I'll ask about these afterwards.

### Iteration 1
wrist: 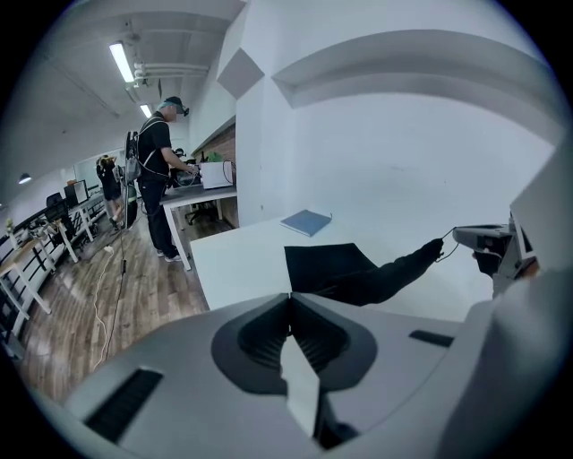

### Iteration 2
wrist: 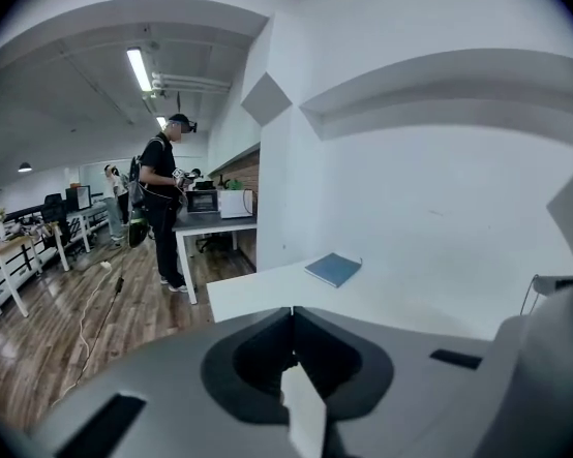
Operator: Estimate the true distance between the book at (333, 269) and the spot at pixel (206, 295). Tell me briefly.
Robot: About 137.9 cm, straight-line.
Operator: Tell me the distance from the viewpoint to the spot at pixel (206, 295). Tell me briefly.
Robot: I'd estimate 139.1 cm.
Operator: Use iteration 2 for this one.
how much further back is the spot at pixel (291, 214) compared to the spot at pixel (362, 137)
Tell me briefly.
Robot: Around 22.3 cm, I think.
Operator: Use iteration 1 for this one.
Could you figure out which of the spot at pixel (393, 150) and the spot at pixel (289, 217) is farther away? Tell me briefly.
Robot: The spot at pixel (289, 217) is further.
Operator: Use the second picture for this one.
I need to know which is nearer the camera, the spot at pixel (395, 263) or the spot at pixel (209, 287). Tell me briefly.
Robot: The spot at pixel (209, 287) is in front.
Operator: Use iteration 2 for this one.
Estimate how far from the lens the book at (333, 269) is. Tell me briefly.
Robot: Estimated at 56.8 cm.
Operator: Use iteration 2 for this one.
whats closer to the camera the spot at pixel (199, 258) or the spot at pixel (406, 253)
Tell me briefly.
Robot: Pretty sure it's the spot at pixel (406, 253).
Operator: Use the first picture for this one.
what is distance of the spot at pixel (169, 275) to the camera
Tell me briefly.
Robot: 107.4 cm from the camera.
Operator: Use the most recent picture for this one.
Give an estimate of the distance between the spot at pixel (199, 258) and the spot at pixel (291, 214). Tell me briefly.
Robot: It's about 194.9 cm.
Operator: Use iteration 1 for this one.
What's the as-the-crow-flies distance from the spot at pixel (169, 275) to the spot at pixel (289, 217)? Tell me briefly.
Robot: Roughly 140.4 cm.
